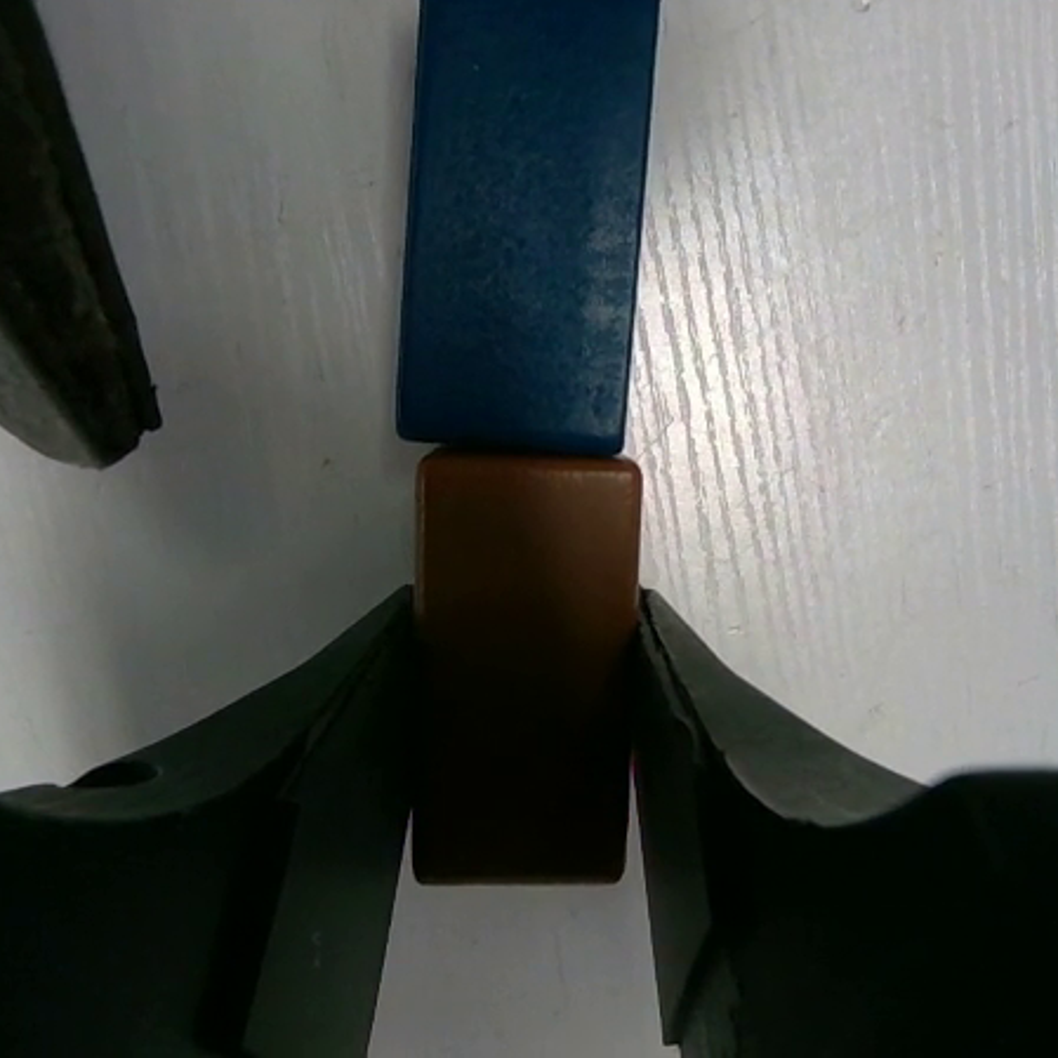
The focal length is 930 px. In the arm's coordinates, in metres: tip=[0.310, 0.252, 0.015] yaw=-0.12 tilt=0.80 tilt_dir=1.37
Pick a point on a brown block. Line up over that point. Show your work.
Brown block: at (524, 635)
Where the gripper would land: (527, 609)
Offset right in the picture ≈ -0.002 m
Offset up in the picture ≈ 0.003 m
Picture right, in the arm's axes = (cos(yaw), sin(yaw)) = (cos(-0.12), sin(-0.12)) = (0.993, -0.120)
Picture up, in the arm's axes = (-sin(yaw), cos(yaw)) = (0.120, 0.993)
Move = offset right × picture right + offset up × picture up = -0.002 × (0.993, -0.120) + 0.003 × (0.120, 0.993) = (-0.002, 0.003) m
New position = tip + move = (0.310, 0.252) + (-0.002, 0.003) = (0.308, 0.255) m
Distance to move = √((-0.002)² + 0.003²) = 0.004 m
Lined up already (within 0.02 m)? 0.004 < 0.02, so yes
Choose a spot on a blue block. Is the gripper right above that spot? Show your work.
Blue block: at (526, 206)
Where the gripper would land: (527, 609)
Offset right in the picture ≈ -0.002 m
Offset up in the picture ≈ 0.057 m
Picture right, in the arm's axes = (cos(yaw), sin(yaw)) = (cos(-0.12), sin(-0.12)) = (0.993, -0.120)
Picture up, in the arm's axes = (-sin(yaw), cos(yaw)) = (0.120, 0.993)
Move = offset right × picture right + offset up × picture up = -0.002 × (0.993, -0.120) + 0.057 × (0.120, 0.993) = (0.005, 0.057) m
New position = tip + move = (0.310, 0.252) + (0.005, 0.057) = (0.315, 0.309) m
Distance to move = √(0.005² + 0.057²) = 0.057 m
Lined up (within 0.02 m)? 0.057 ≥ 0.02, so no
